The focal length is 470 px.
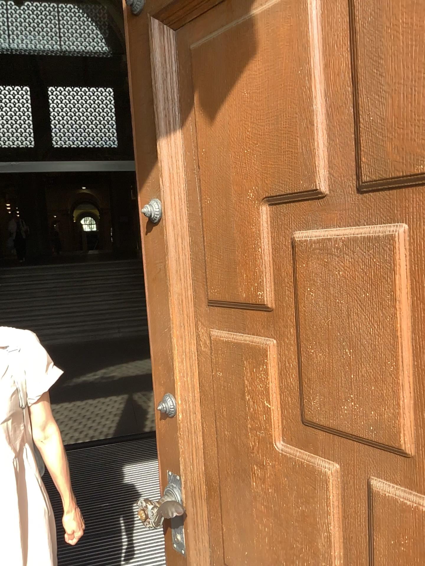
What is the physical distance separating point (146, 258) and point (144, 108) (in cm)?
39

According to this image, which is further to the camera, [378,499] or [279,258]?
[279,258]

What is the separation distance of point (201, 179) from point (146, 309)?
40 centimetres

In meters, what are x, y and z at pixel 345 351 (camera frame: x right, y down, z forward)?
(0.23, 0.13, 0.83)

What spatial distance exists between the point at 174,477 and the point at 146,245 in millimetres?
621

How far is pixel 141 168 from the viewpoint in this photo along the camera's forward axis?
1262 mm

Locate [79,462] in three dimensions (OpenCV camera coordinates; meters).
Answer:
(-1.00, 1.41, 3.60)

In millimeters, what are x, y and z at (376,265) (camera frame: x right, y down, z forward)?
(267, -19, 768)

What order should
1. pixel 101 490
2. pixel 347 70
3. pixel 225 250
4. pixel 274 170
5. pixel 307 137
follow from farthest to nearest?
1. pixel 101 490
2. pixel 225 250
3. pixel 274 170
4. pixel 307 137
5. pixel 347 70

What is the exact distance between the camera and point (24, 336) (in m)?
1.39

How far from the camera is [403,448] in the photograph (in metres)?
0.77

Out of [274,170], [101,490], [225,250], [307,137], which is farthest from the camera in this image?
[101,490]

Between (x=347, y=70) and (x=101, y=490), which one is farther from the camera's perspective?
(x=101, y=490)

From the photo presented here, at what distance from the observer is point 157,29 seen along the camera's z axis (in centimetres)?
114

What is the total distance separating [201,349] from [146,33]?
31.1 inches

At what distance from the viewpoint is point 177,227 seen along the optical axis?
3.81ft

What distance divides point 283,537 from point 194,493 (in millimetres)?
310

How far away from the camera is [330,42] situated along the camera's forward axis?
80 centimetres

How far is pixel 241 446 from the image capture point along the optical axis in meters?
1.07

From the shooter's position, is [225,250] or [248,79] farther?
[225,250]

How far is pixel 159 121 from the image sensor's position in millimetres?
1155

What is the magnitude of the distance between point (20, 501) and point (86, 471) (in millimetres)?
2309

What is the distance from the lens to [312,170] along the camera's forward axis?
0.85 m
